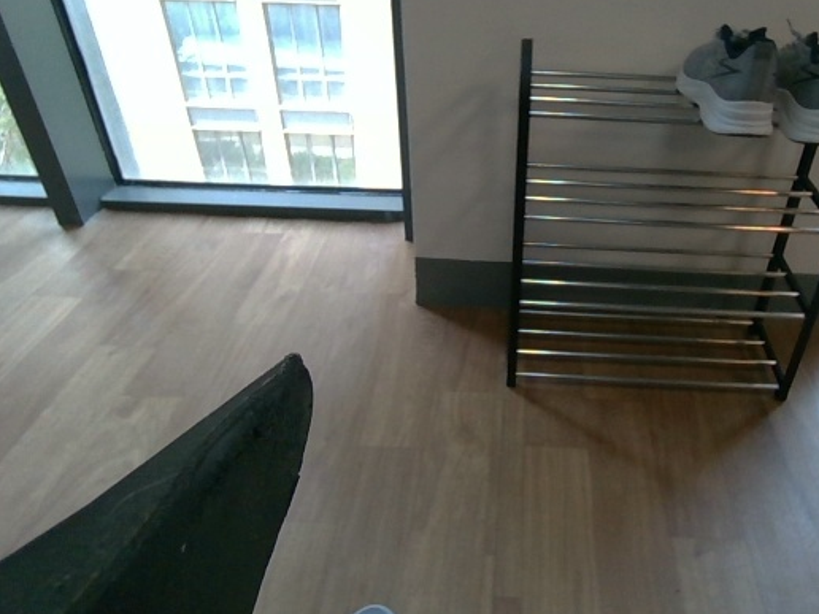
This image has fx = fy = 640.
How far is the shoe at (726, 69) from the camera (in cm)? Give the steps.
True size ≈ 14.0 cm
Endpoints: (722, 134), (729, 27)
Apparent size = √((729 - 722)² + (134 - 27)²) = 107 px
Distance = focal length × true size / apparent size = 640 × 14.0 / 107 = 83.7 cm
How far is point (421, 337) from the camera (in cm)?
113.0
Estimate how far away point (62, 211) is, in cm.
153.3
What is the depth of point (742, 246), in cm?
117.5
